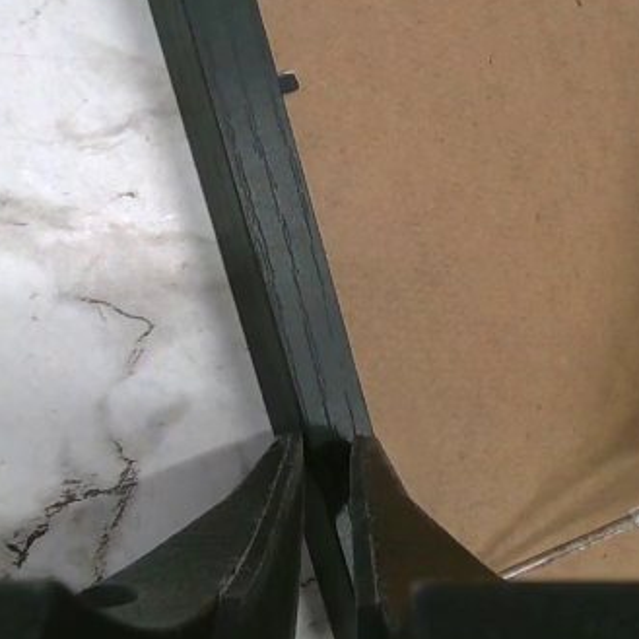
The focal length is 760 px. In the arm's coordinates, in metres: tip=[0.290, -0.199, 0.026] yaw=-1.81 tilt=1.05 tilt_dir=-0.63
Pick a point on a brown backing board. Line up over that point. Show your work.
Brown backing board: at (581, 103)
Spot straight below the gripper: (327, 453)
Error right in the image ~ 0.077 m
Error up in the image ~ 0.087 m
Image right, in the arm's axes = (cos(yaw), sin(yaw)) = (cos(-1.81), sin(-1.81)) = (-0.237, -0.972)
Image up, in the arm's axes = (-sin(yaw), cos(yaw)) = (0.972, -0.237)
Move = error right * image right + error up * image up = 0.077 * (-0.237, -0.972) + 0.087 * (0.972, -0.237) = (0.066, -0.095) m
Target = tip + move = (0.290, -0.199) + (0.066, -0.095) = (0.356, -0.294) m
Length of the move = sqrt(0.066**2 + (-0.095)**2) = 0.116 m
Lined up already (within 0.02 m)? 0.116 >= 0.02, so no
